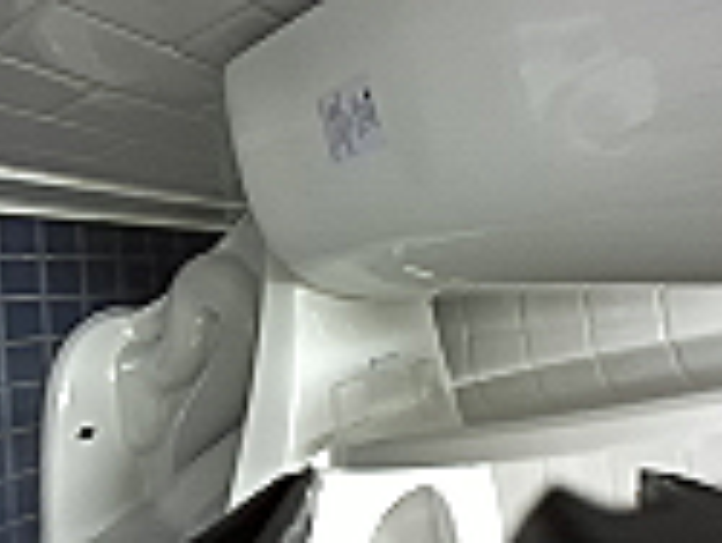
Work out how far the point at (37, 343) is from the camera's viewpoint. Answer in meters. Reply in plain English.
From where the picture was taken, the point at (37, 343) is about 0.635 meters away.
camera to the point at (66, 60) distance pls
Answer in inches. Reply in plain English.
From where the picture was taken, the point at (66, 60) is about 14.3 inches away.
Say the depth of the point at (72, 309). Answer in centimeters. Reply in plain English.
In this image, the depth of the point at (72, 309) is roughly 67.3 centimeters.
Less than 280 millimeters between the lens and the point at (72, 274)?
No
